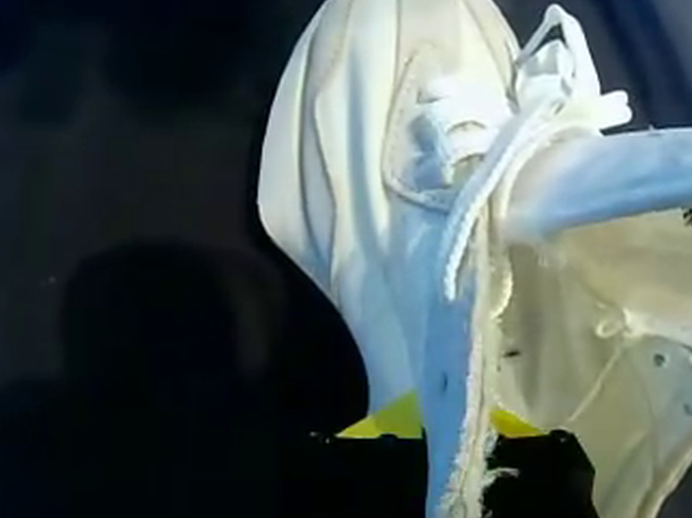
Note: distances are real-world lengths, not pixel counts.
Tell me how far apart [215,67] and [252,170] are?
0.170ft

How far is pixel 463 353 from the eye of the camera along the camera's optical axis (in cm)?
8.1

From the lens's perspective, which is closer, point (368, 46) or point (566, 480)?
point (566, 480)

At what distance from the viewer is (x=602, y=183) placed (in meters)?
0.073

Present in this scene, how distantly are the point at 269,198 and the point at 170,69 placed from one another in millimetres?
84

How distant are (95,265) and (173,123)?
66 mm

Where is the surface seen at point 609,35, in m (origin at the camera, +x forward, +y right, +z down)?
(0.263, 0.188, -0.165)

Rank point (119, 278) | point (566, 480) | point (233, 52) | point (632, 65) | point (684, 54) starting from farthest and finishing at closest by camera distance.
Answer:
point (684, 54)
point (632, 65)
point (233, 52)
point (119, 278)
point (566, 480)

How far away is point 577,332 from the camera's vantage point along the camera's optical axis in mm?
108

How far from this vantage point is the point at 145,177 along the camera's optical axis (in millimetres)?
172

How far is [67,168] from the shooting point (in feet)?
0.534

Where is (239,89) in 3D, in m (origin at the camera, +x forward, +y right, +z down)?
(0.187, -0.049, -0.072)

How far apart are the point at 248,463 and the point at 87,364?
7.3 centimetres

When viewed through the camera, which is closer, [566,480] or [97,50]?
[566,480]

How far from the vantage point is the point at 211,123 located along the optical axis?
0.596 ft

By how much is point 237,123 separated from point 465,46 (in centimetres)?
10.4

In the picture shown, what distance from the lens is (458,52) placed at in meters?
0.119

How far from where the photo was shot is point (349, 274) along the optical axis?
12.9cm

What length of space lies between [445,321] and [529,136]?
43 millimetres

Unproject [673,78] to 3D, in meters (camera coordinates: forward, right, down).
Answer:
(0.282, 0.266, -0.148)

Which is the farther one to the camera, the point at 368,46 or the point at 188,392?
the point at 188,392

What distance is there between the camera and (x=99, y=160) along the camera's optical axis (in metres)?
0.167

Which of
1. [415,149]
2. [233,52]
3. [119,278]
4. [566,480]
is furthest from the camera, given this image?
[233,52]
